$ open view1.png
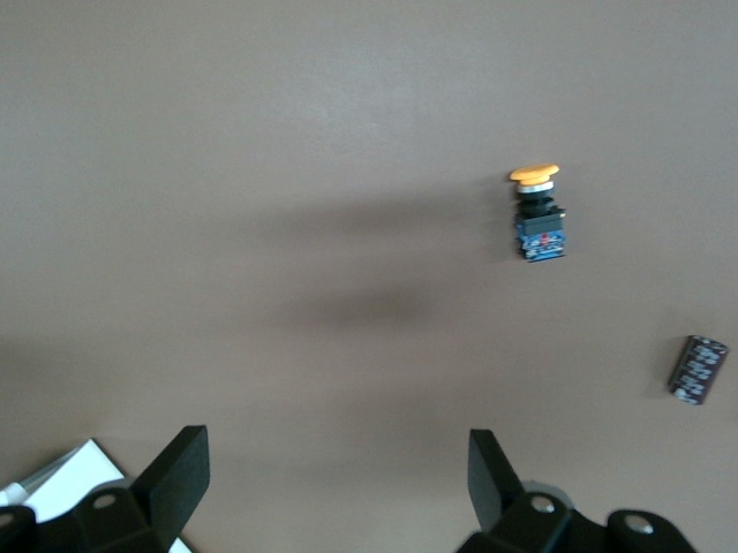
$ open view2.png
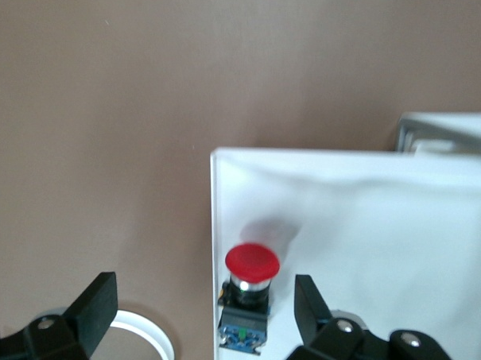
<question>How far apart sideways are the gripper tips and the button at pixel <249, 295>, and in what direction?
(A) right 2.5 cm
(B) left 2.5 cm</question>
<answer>A</answer>
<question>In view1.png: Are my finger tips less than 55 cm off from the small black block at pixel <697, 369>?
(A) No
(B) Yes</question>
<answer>B</answer>
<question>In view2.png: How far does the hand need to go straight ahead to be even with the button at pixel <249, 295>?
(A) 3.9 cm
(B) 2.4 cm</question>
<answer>A</answer>
